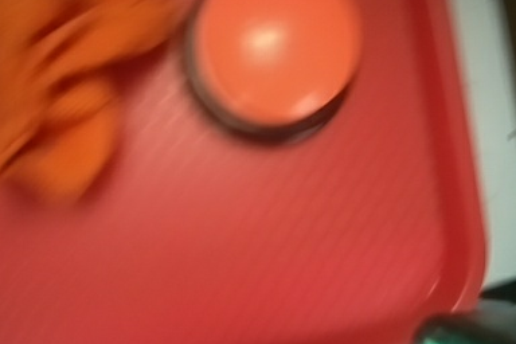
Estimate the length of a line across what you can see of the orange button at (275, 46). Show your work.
Physical size ≈ 7.4 cm
Edge pixels: (190, 46), (360, 46)
Apparent size = 360 - 190 = 170 px
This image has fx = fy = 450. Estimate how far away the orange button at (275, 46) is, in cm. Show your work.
Depth = focal length * physical size / apparent size = 450 * 7.4 / 170 = 19.6 cm
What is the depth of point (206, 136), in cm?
22.3
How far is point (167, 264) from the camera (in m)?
0.226
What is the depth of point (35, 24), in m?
0.155
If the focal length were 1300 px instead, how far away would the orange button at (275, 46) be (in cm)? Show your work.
Depth = focal length * physical size / apparent size = 1300 * 7.4 / 170 = 56.6 cm
